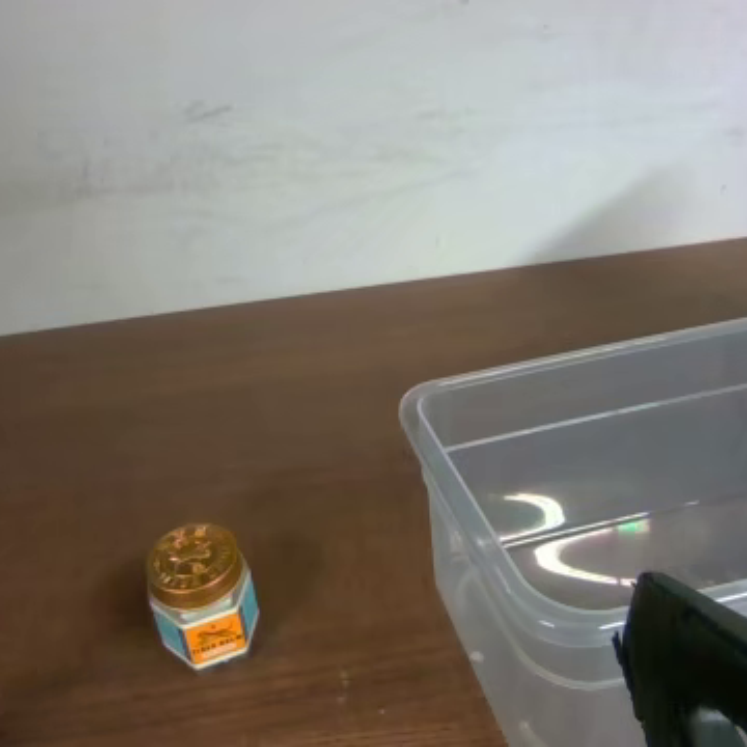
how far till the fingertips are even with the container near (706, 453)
8.0 in.
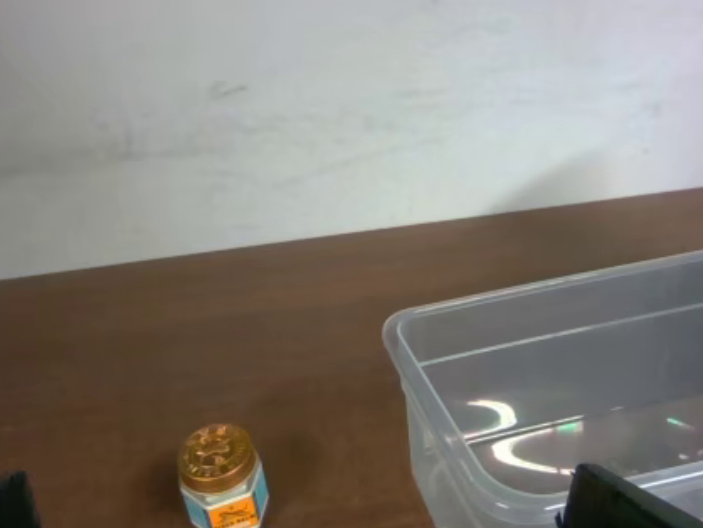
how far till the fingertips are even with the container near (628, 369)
8.0 in.
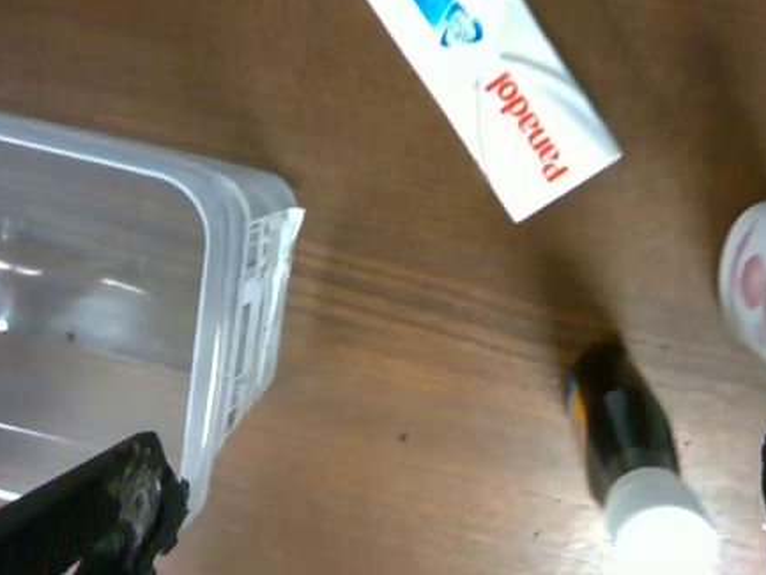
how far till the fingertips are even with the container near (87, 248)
7.6 in.
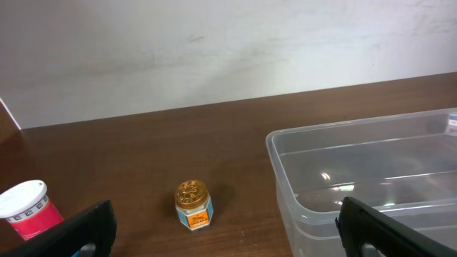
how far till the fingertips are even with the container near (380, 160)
8.2 in.
